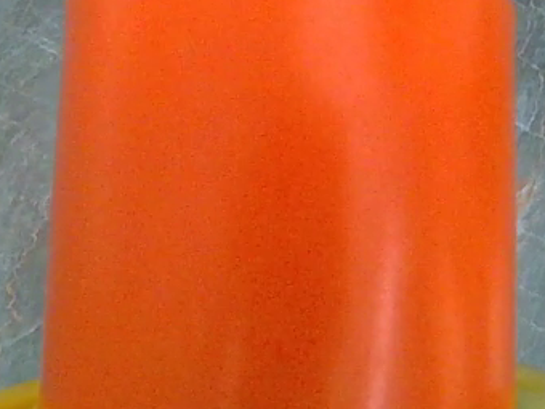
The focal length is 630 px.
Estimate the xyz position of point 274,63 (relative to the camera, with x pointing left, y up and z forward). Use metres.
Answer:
(0.000, 0.012, 0.055)

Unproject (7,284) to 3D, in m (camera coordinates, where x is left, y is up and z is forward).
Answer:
(0.062, -0.019, 0.149)

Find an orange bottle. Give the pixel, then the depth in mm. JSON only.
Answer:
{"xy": [282, 175], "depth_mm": 55}

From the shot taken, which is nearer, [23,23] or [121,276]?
[121,276]

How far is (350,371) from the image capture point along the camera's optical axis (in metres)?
0.056

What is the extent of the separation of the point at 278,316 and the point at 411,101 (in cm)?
2.3

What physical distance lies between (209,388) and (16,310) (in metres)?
0.109

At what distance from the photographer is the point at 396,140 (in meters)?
0.057

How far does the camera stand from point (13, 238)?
0.486ft

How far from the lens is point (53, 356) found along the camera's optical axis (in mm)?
64

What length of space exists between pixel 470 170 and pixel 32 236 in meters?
0.117

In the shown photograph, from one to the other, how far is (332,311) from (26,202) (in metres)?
0.112

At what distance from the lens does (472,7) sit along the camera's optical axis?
6.0 centimetres

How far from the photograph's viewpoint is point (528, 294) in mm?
166

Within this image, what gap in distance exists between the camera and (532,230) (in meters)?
0.165

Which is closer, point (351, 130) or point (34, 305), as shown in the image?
point (351, 130)

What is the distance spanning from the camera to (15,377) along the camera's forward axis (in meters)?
0.150

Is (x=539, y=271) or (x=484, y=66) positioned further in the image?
(x=539, y=271)
